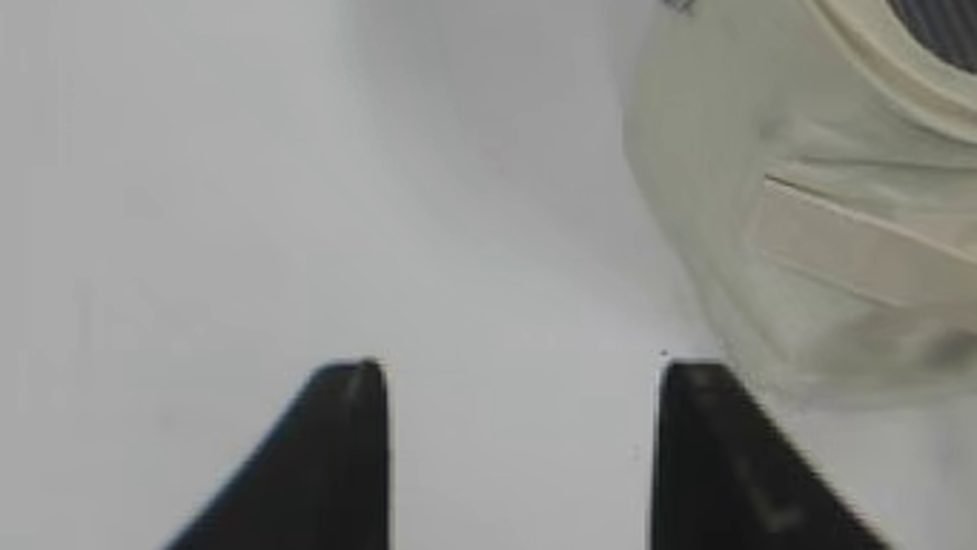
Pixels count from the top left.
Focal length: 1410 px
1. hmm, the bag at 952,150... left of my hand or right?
right
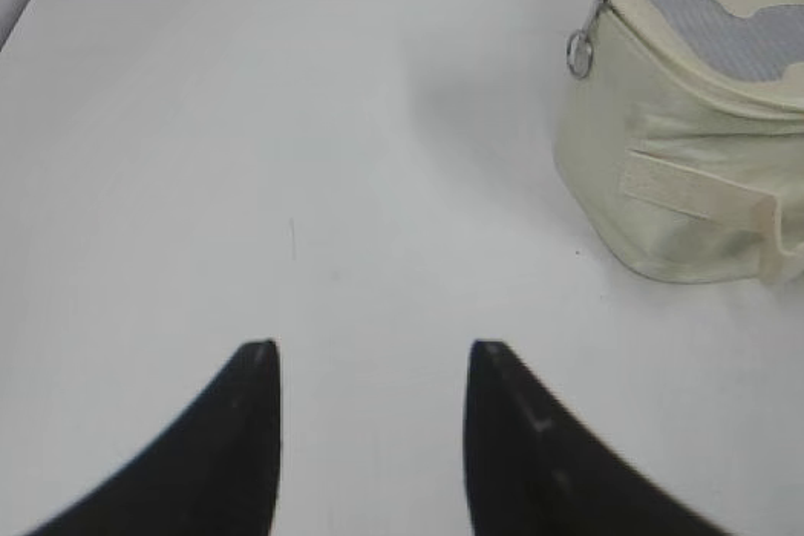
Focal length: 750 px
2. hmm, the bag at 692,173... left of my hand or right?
right
